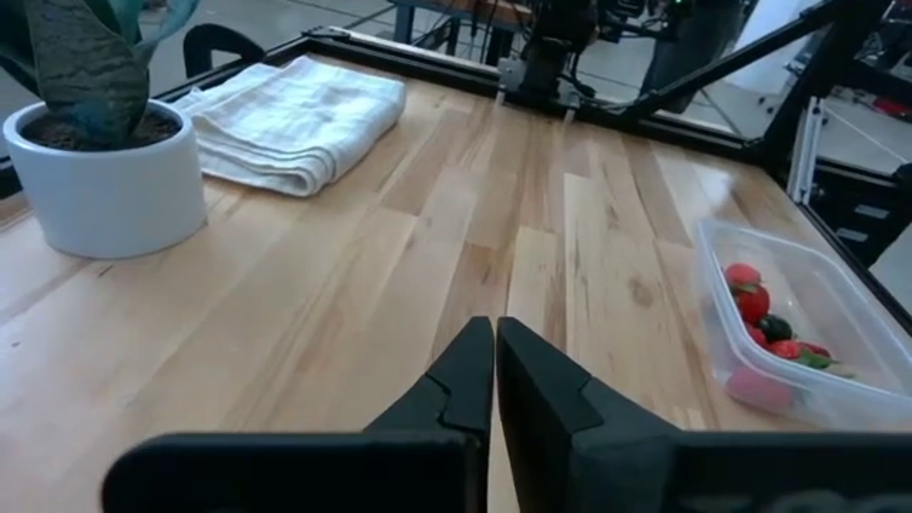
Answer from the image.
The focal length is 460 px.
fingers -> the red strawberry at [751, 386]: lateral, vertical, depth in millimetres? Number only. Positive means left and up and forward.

[-177, -121, +152]

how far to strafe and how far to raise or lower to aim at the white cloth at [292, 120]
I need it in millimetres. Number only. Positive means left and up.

[+178, +30]

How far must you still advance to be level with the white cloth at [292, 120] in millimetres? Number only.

382

